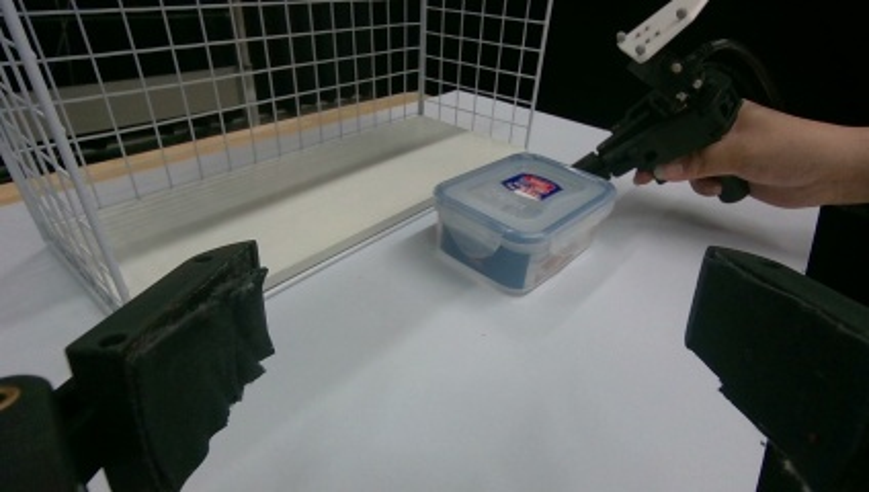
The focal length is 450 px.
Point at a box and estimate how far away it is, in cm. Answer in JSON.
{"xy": [523, 210], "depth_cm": 29.5}
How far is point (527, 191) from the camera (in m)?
0.319
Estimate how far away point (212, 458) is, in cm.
19.3
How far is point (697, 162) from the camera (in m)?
0.341
